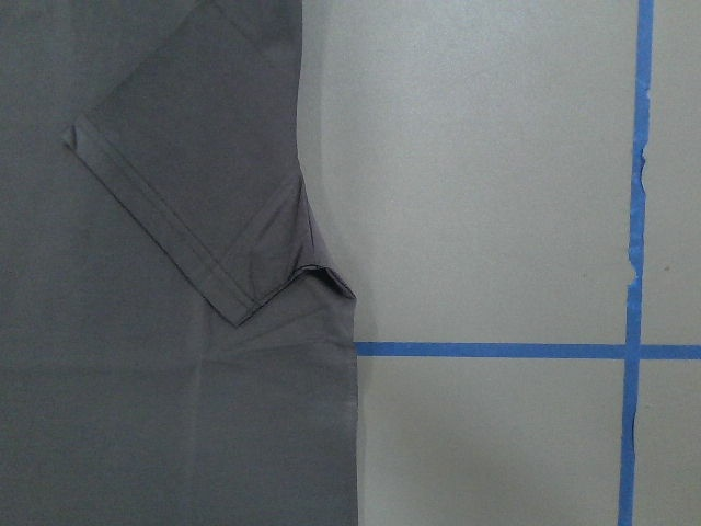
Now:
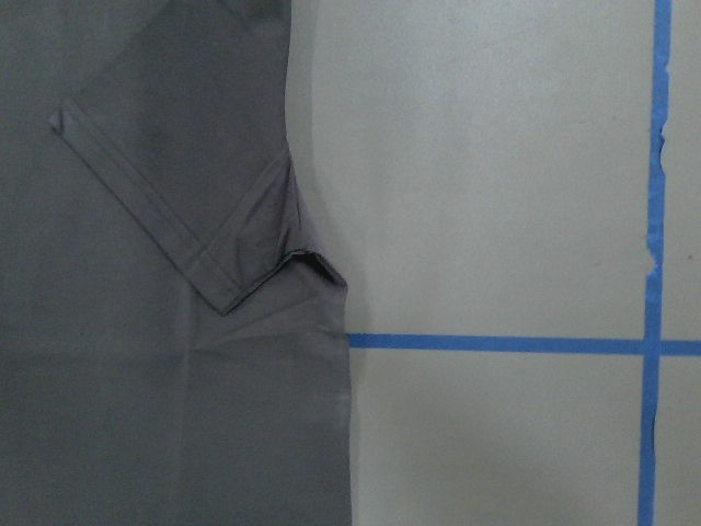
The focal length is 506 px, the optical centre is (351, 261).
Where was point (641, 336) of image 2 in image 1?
[623, 342]
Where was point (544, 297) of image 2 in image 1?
[538, 306]
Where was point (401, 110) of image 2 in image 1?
[405, 131]
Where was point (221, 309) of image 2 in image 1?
[234, 321]
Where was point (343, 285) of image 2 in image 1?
[352, 297]
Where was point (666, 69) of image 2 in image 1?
[647, 95]
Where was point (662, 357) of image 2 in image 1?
[641, 361]
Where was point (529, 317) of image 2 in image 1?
[524, 324]
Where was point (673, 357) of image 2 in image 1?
[651, 360]
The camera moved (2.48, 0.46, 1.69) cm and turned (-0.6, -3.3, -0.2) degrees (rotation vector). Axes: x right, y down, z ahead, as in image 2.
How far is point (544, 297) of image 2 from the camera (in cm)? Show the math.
Match in image 1: (538, 306)
Lens distortion: small
With the camera's turn undone = (538, 306) rotated by (0.6, 3.3, 0.2) degrees = (572, 302)
Shift in x = 572 - 544 = 28 px
Pixels from centre = 572 - 351 = 221 px
Depth = (focal length * move right - pixels from centre * move ahead) / shift = (506 * 2.48 - 221 * 1.69) / 28 = (1254.88 - 373.49) / 28 = 881.39 / 28 = 31.5 cm
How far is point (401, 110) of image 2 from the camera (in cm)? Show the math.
Match in image 1: (405, 131)
Lens distortion: small
With the camera's turn undone = (405, 131) rotated by (0.6, 3.3, 0.2) degrees = (435, 125)
Shift in x = 435 - 401 = 34 px
Pixels from centre = 435 - 351 = 84 px
Depth = (focal length * move right - pixels from centre * move ahead) / shift = (506 * 2.48 - 84 * 1.69) / 34 = (1254.88 - 141.96) / 34 = 1112.92 / 34 = 32.7 cm
